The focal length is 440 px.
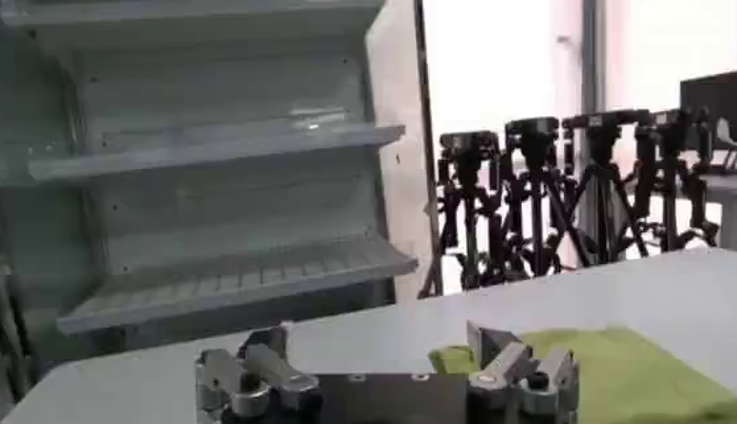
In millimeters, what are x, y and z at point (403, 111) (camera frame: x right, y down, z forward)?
(93, -272, 1200)

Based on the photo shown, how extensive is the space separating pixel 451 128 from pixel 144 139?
1.146m

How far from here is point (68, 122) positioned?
1.257 metres

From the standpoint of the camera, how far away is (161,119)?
1.349 meters

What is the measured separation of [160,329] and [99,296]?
10.17 inches

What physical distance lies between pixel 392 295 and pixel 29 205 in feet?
3.511

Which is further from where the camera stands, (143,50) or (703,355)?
(143,50)

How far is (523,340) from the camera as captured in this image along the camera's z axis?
55.8 cm

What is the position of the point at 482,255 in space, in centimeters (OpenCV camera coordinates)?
(35.2, 13.6, 135.9)

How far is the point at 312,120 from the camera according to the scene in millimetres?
1457

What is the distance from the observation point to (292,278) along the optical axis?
1.152 metres

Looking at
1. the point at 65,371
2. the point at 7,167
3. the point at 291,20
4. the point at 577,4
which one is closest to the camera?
the point at 65,371

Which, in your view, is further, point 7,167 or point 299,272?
point 299,272

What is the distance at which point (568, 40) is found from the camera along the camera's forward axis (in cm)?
192.4

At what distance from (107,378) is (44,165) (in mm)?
652

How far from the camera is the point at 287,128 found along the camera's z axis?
4.578 ft

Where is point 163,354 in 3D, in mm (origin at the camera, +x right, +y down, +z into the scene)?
(-301, 209, 619)

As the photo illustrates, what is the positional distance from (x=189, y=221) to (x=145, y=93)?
0.416 m

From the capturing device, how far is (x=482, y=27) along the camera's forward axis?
181.7 cm

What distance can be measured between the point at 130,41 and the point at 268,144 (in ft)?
1.656

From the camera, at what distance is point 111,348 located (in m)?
1.290

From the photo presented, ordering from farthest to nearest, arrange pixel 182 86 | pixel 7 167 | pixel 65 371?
pixel 182 86
pixel 7 167
pixel 65 371

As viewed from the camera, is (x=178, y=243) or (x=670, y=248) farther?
(x=670, y=248)
